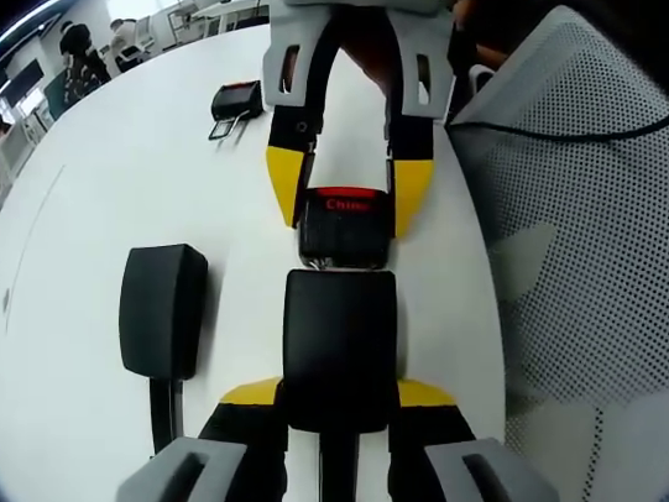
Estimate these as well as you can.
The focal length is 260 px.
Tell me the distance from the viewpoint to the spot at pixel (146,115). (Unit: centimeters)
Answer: 25 centimeters.
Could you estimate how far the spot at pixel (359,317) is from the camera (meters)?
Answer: 0.11 meters.
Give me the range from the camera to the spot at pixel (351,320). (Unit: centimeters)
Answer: 10 centimeters.
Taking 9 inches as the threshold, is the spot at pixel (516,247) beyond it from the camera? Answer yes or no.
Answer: No.
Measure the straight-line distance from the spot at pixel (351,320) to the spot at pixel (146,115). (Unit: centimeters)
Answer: 37 centimeters.
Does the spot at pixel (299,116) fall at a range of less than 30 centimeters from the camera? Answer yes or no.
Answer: Yes.
